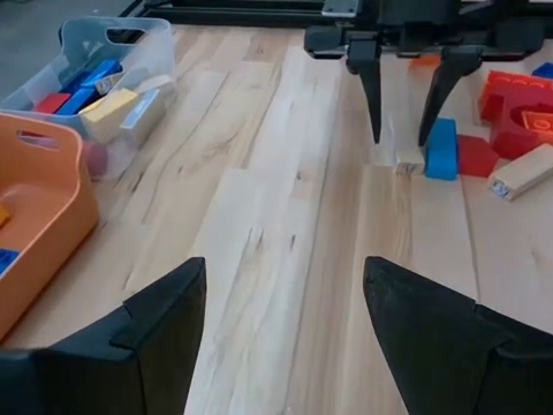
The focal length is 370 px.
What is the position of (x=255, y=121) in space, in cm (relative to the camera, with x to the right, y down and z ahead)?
(-2.5, -9.6, 41.9)

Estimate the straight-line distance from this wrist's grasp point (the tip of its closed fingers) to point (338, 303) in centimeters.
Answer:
17.3

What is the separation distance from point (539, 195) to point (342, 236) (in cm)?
18.0

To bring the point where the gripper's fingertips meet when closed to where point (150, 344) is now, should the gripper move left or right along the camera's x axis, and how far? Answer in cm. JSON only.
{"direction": "left", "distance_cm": 2.4}

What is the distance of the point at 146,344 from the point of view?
0.060 meters

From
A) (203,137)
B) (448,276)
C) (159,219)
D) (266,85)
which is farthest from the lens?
(266,85)

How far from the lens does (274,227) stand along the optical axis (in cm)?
31.7

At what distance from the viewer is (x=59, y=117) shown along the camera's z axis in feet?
0.964

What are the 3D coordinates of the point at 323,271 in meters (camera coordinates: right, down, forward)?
(0.035, 0.049, 0.288)

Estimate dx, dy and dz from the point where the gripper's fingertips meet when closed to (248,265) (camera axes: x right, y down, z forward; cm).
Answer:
(-2.5, 2.6, 18.3)

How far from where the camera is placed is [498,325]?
6.8 cm

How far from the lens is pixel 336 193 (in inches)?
13.53

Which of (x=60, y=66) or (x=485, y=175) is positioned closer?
(x=485, y=175)

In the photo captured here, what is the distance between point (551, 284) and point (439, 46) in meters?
0.204

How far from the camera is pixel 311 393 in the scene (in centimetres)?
23.0

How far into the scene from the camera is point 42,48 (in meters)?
2.470

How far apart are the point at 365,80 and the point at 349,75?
0.158m

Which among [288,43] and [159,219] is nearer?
[159,219]

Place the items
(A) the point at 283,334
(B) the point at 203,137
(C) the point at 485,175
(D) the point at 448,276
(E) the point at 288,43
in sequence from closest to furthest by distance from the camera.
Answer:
(A) the point at 283,334
(D) the point at 448,276
(C) the point at 485,175
(B) the point at 203,137
(E) the point at 288,43

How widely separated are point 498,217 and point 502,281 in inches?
2.55

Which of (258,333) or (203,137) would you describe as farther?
(203,137)

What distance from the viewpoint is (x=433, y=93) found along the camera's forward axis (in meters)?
0.326

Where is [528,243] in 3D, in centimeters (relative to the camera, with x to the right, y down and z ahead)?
(19.7, 2.9, 30.4)

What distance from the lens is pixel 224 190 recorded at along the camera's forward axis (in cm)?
34.7

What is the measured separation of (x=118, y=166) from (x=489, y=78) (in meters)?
0.404

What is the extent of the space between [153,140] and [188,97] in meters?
0.087

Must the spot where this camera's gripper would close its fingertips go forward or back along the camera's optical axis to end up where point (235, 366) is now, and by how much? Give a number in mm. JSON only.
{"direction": "forward", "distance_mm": 131}
